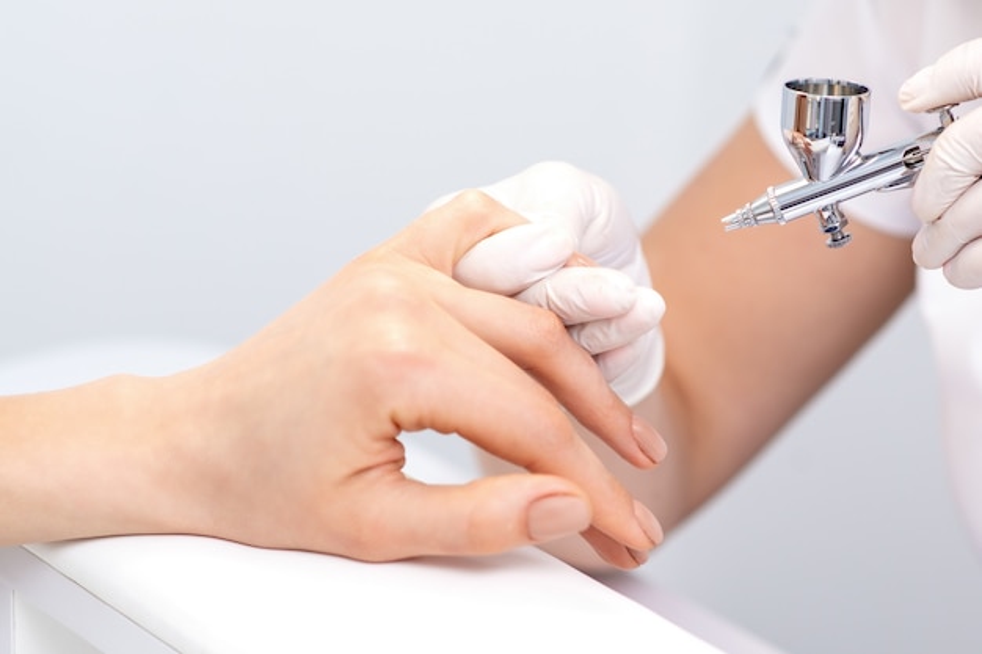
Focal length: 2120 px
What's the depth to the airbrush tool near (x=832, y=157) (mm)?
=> 734 mm
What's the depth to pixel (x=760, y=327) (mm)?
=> 1074 mm
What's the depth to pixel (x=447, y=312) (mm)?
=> 745 mm
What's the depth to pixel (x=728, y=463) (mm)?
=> 1097 mm
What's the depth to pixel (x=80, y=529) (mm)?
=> 747 mm
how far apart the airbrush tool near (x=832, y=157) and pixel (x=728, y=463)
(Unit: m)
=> 0.386 m
